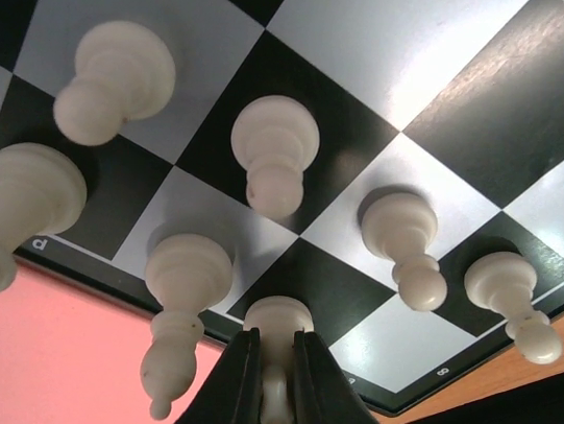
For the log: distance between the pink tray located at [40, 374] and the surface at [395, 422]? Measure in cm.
14cm.
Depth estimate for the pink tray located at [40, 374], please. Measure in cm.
14cm.
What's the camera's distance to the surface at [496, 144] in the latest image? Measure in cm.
8cm.
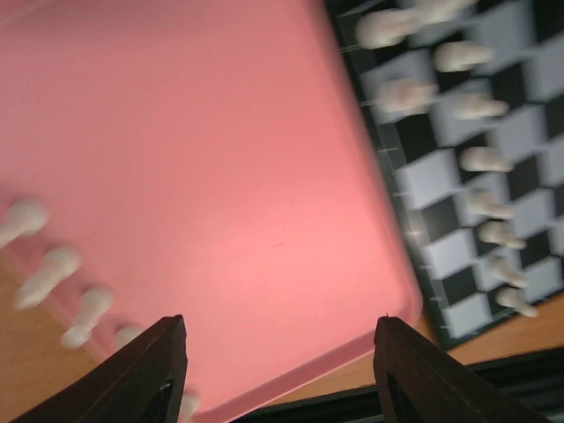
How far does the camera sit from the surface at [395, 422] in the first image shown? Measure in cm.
17cm.
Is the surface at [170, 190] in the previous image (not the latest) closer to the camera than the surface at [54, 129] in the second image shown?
Yes.
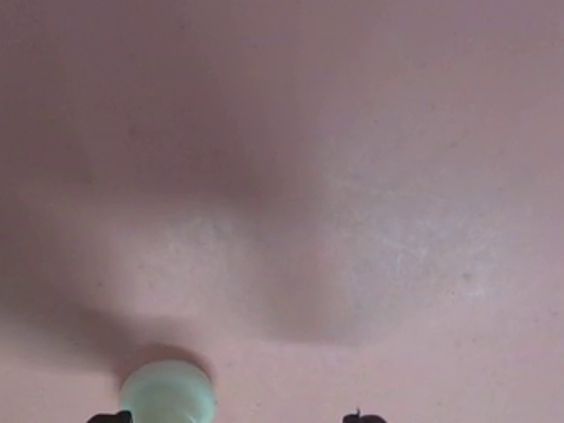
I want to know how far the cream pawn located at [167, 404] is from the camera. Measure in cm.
10cm.
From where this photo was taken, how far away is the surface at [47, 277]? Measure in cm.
9cm.
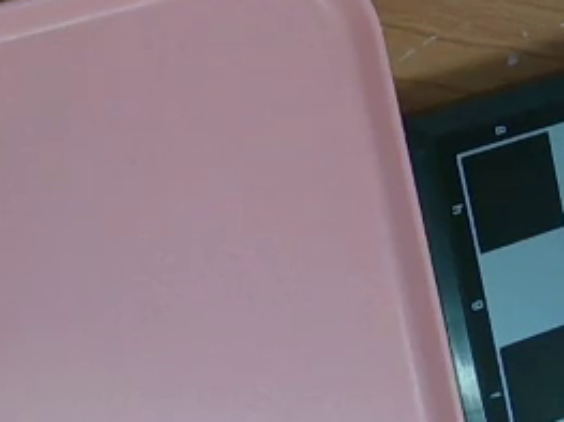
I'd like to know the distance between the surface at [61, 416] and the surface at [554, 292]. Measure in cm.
16cm.
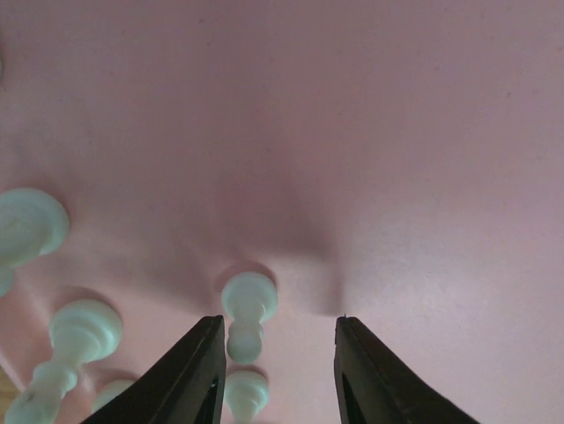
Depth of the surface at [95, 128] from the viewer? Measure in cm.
8cm.
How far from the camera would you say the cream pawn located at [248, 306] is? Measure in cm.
9cm.
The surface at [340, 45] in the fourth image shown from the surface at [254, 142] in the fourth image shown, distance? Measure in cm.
4cm.
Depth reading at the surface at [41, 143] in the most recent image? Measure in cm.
8cm.
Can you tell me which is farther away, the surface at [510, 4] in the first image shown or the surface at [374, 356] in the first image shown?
The surface at [374, 356] in the first image shown.
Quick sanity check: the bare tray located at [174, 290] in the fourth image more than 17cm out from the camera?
Yes.
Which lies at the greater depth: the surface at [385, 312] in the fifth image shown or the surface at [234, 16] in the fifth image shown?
The surface at [385, 312] in the fifth image shown.
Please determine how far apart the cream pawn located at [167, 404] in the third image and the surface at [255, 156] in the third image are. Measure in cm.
4cm.
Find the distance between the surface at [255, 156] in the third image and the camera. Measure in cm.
9cm.
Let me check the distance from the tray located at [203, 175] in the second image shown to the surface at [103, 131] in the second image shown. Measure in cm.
6cm.
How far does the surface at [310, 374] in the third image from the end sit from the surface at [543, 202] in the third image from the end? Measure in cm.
5cm.
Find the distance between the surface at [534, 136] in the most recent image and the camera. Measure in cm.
8cm.
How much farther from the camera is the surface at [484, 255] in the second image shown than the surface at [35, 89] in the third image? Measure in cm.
17cm.
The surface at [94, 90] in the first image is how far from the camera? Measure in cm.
5cm.
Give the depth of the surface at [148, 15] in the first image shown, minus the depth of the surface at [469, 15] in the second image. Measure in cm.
-13cm.
